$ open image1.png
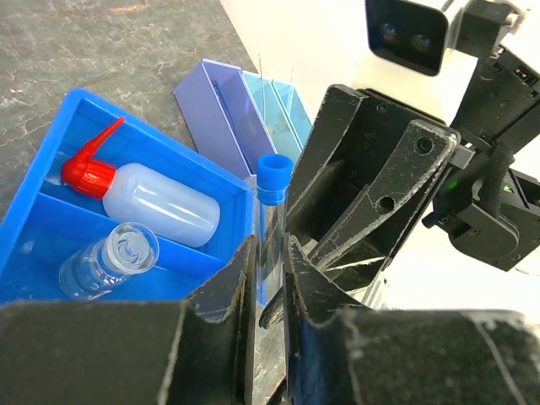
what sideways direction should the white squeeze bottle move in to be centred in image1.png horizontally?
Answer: right
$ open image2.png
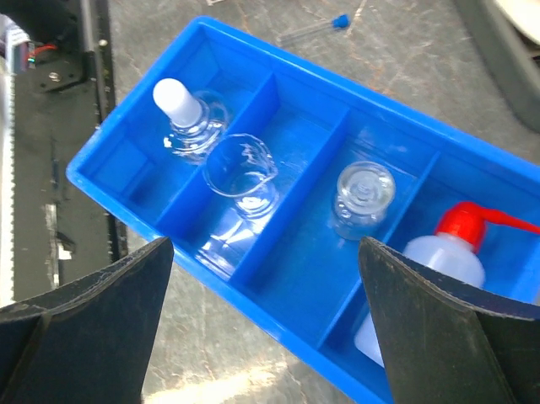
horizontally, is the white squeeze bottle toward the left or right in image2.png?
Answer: right
